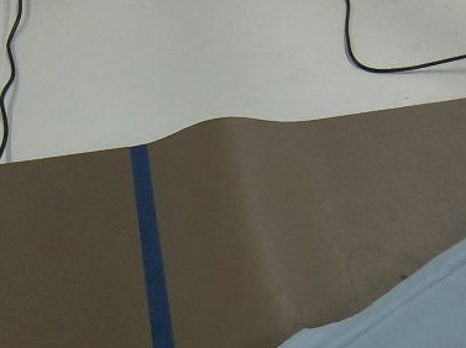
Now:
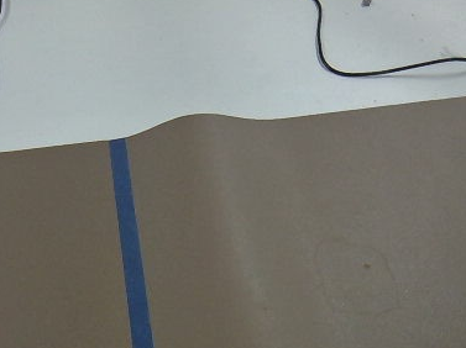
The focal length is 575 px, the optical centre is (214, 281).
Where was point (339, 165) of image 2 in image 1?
[372, 169]
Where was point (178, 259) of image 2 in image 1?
[202, 272]
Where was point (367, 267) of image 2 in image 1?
[404, 278]
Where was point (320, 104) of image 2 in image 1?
[349, 102]
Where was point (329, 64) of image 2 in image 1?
[358, 61]
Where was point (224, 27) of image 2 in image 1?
[248, 25]
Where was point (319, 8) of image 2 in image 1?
[347, 1]
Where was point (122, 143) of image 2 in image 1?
[144, 150]
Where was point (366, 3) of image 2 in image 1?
out of view
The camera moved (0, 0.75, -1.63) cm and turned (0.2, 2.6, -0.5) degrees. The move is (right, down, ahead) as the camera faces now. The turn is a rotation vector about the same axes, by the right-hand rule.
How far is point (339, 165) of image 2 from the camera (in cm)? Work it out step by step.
In image 1: (372, 169)
Lens distortion: small
Corrected for the turn = (372, 169) rotated by (-0.2, -2.6, 0.5) degrees = (345, 174)
Disparity in y = 174 - 165 = 9 px, too small to triangulate
Depth by eye ~ 34.0 cm
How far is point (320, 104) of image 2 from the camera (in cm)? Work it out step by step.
In image 1: (349, 102)
Lens distortion: small
Corrected for the turn = (349, 102) rotated by (-0.2, -2.6, 0.5) degrees = (323, 107)
Disparity in x = 323 - 320 = 3 px, too small to triangulate
Depth by eye ~ 52.1 cm
